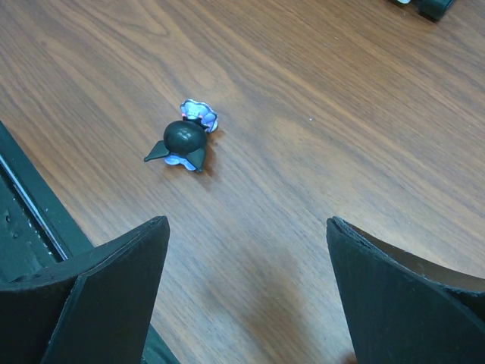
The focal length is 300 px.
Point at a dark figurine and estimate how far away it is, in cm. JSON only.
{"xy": [183, 145], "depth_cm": 23.7}
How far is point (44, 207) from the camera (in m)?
0.26
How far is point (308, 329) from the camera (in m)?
0.22
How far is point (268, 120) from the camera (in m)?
0.27
